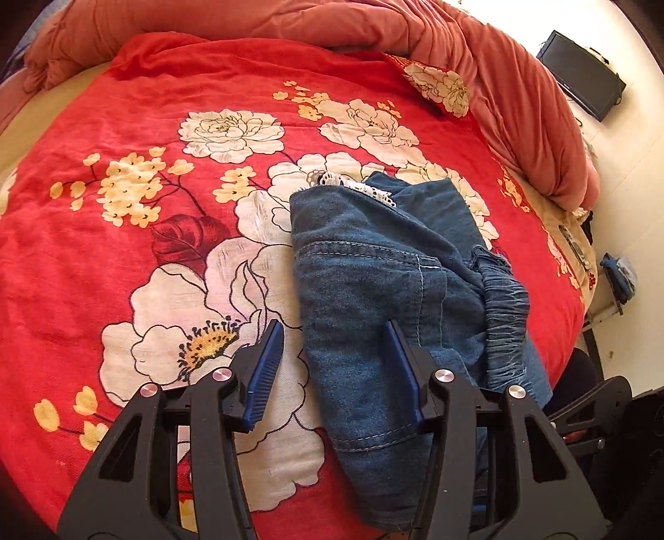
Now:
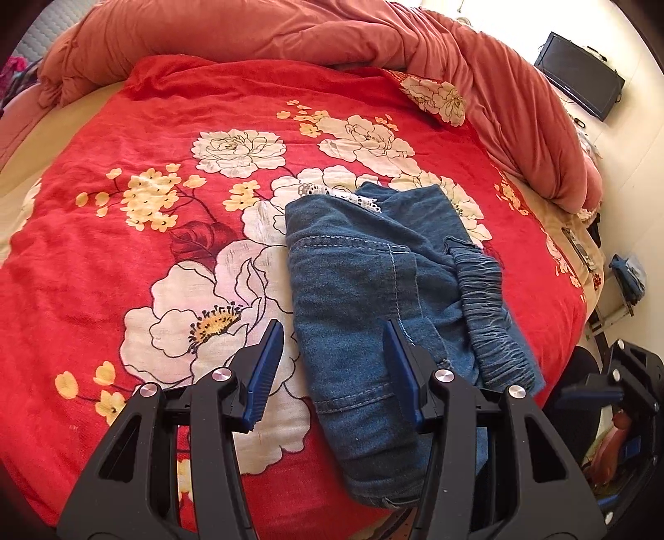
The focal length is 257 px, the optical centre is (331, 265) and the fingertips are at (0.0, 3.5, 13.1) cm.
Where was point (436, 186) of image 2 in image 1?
[448, 180]
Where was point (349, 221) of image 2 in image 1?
[370, 221]
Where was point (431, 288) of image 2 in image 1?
[456, 309]
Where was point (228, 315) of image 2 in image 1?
[223, 333]
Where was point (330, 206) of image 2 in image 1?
[347, 201]
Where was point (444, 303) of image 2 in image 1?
[467, 328]
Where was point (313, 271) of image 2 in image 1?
[329, 287]
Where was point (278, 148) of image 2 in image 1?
[275, 130]
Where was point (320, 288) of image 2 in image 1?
[339, 310]
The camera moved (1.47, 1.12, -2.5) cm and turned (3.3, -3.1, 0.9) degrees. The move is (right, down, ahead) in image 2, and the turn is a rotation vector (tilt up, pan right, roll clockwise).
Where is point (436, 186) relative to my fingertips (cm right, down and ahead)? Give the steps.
Match in image 1: (448, 180)
Lens distortion: too large to triangulate
Estimated depth ≈ 25.0 cm
Right of the camera ≈ 11.3 cm
Down from the camera ≈ -8.5 cm
Offset = (right, down, depth) − fingertips = (11.3, -8.5, 25.0) − (0.0, 3.5, 13.1) = (11.3, -12.0, 11.9) cm
Between the fingers? no
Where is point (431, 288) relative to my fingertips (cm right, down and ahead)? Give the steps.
Match in image 1: (456, 309)
Lens distortion: too large to triangulate
Estimated depth ≈ 14.5 cm
Right of the camera ≈ 6.0 cm
Down from the camera ≈ 1.3 cm
Offset = (right, down, depth) − fingertips = (6.0, 1.3, 14.5) − (0.0, 3.5, 13.1) = (6.0, -2.2, 1.4) cm
Between the fingers? no
